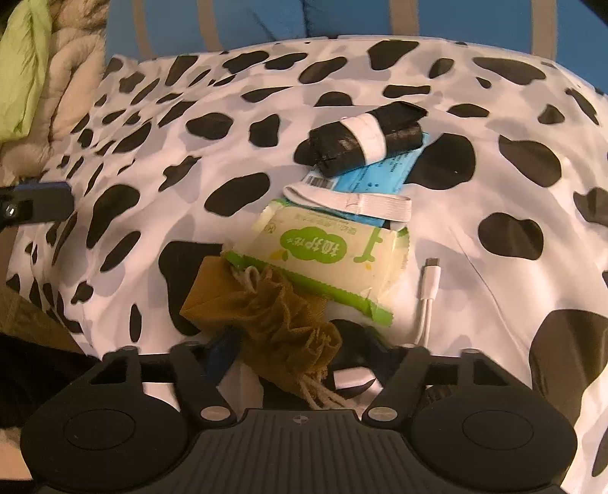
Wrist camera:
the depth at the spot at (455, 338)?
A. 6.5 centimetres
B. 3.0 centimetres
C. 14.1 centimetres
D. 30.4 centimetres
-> C
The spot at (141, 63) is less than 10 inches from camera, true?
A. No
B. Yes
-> A
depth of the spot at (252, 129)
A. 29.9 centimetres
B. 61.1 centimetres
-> A
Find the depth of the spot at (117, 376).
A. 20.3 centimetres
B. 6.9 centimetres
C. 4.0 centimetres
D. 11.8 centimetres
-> B
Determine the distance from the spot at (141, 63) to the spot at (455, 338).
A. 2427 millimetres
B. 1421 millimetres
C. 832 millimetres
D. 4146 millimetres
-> C
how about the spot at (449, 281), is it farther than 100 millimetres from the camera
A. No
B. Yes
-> B
